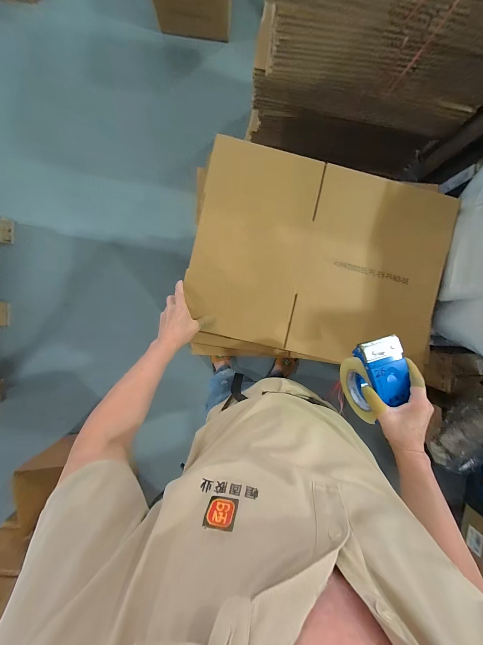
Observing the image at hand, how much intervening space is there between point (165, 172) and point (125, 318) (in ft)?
3.216

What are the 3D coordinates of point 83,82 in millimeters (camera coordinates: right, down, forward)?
(-845, -1281, 1369)

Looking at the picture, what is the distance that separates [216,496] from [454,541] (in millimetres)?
355

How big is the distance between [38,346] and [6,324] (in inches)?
6.77

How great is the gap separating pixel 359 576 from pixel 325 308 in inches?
20.43

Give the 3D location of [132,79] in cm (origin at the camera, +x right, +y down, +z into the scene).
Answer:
(-59.6, -132.9, 139.8)

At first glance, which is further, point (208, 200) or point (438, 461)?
point (438, 461)

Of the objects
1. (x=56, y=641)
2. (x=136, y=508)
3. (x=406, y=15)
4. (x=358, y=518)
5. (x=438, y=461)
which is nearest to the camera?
(x=56, y=641)

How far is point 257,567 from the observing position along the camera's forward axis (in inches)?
7.13

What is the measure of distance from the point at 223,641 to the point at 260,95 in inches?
42.03

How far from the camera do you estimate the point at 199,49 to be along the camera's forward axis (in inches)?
52.60

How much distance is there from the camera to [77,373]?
4.869 feet

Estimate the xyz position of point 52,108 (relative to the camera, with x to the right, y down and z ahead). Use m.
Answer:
(-1.008, -1.145, 1.368)

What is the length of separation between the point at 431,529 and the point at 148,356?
0.513 m

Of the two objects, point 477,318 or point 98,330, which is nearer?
point 477,318

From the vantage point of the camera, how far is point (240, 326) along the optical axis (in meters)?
0.644

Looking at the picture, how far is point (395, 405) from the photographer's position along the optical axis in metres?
0.428

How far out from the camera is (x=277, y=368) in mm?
1316

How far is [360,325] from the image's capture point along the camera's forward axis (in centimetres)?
63.2

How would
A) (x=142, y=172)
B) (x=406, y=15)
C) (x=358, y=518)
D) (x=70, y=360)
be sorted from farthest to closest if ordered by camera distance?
(x=142, y=172) → (x=70, y=360) → (x=406, y=15) → (x=358, y=518)

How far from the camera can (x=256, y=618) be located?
143 millimetres

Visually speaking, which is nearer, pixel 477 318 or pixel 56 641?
pixel 56 641

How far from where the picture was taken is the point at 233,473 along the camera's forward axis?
261 mm
